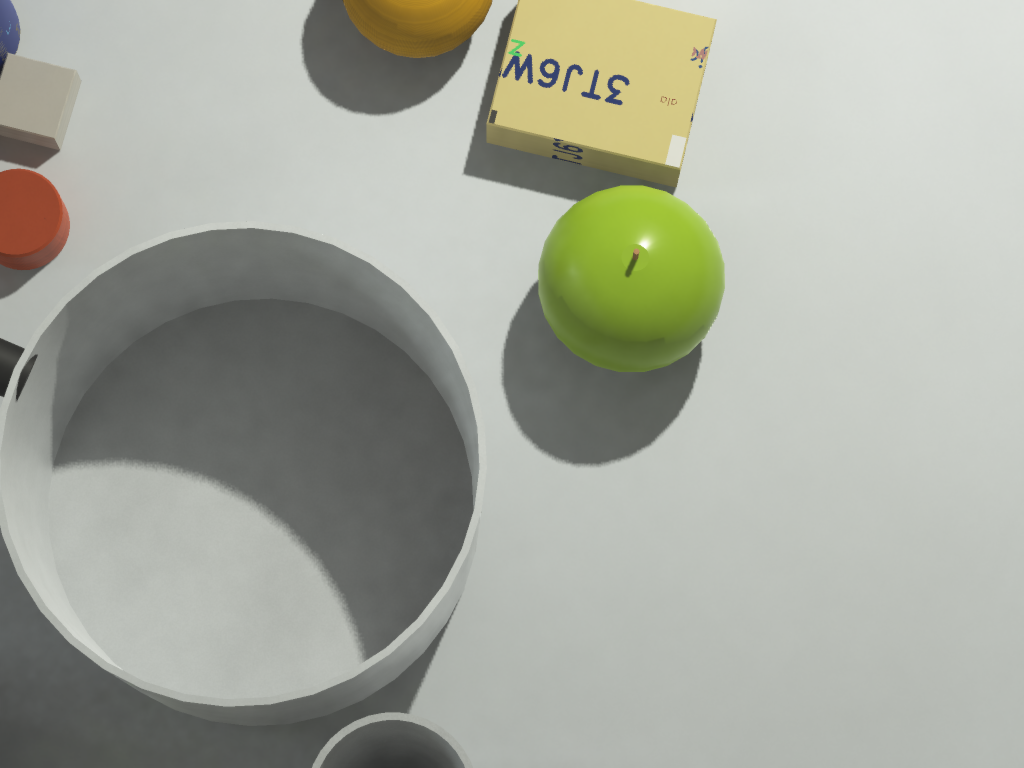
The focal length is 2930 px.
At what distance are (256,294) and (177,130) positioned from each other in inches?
3.52

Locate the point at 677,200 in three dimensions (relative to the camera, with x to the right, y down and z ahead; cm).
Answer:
(7.2, -8.0, 127.2)

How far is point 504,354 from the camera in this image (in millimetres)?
1315

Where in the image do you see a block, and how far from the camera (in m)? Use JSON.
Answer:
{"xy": [36, 100], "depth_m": 1.320}

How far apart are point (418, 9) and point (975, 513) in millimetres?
332

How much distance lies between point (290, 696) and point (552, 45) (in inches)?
12.99

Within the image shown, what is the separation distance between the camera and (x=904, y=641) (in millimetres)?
1290

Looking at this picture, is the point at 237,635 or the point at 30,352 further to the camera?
the point at 237,635

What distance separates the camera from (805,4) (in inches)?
53.17

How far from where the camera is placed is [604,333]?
125.4 centimetres

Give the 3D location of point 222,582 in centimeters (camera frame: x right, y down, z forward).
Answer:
(-12.7, 8.7, 128.9)

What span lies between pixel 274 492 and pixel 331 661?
7.9 cm

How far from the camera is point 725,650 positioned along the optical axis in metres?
1.288

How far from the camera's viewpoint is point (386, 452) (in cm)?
130.1

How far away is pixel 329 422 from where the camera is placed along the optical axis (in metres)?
1.304

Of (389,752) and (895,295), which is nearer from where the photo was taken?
(389,752)

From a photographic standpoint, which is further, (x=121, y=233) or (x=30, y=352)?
(x=121, y=233)

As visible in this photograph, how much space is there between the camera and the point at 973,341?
131.8 centimetres
